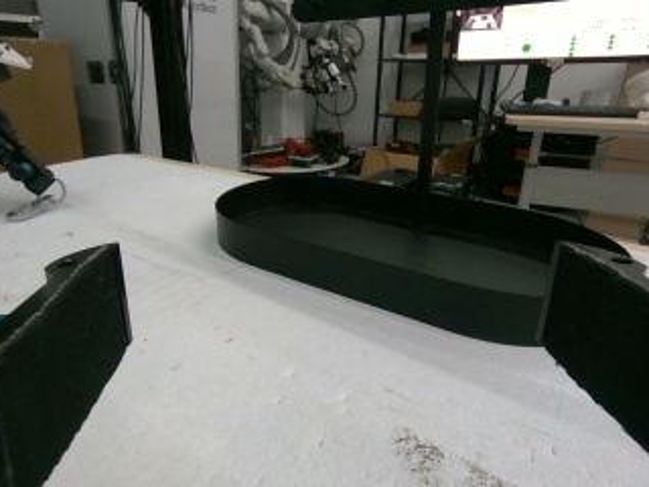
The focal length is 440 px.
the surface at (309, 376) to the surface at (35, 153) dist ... 2.17 m
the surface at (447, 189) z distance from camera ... 1.82 m
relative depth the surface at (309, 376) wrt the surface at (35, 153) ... -1.67 m
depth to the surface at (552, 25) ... 1.53 m
